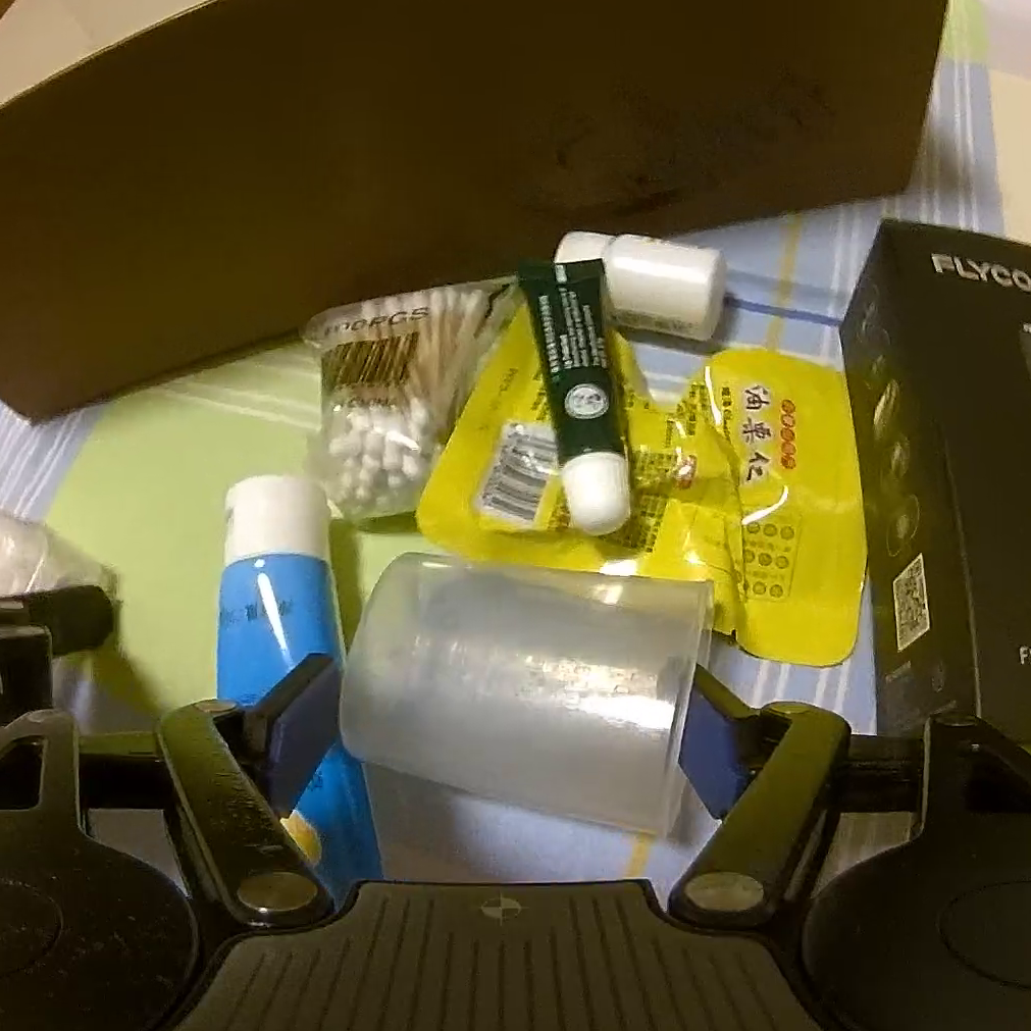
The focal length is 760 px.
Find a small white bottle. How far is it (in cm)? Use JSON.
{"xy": [665, 278], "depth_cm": 20.0}
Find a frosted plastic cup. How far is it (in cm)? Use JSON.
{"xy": [522, 671], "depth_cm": 12.9}
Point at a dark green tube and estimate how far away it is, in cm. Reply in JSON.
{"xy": [578, 385], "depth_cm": 17.8}
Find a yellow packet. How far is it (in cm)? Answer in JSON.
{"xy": [767, 518], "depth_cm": 17.2}
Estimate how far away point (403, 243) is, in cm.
21.7
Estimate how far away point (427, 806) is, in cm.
16.4
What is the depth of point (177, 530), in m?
0.22
